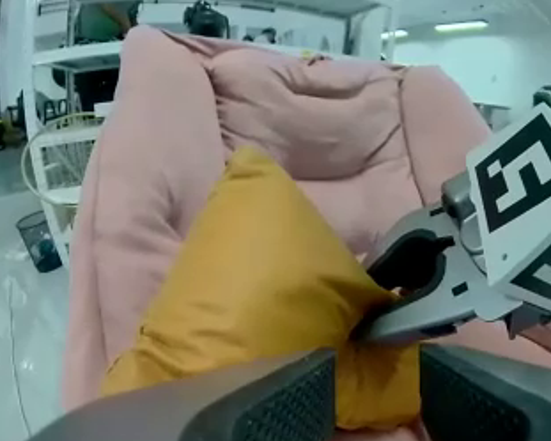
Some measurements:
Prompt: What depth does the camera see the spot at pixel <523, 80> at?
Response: 278.9 centimeters

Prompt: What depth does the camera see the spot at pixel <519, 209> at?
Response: 8.5 centimeters

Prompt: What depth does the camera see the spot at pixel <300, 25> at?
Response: 182.9 centimeters

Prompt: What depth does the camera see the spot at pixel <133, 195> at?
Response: 25.0 centimeters

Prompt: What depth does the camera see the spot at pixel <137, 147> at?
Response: 27.2 centimeters

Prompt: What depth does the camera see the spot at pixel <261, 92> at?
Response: 40.1 centimeters

